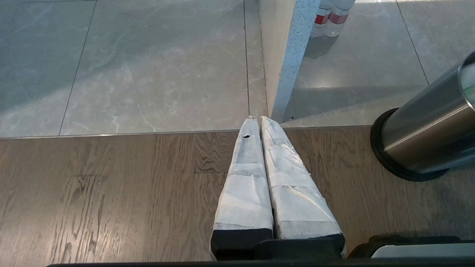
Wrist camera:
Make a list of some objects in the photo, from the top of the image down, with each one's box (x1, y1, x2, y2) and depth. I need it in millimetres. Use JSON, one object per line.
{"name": "clear plastic water bottle", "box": [325, 0, 355, 37], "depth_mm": 787}
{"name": "clear plastic water bottle", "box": [310, 0, 332, 38], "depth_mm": 797}
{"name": "metal trash can", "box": [370, 52, 475, 181], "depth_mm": 524}

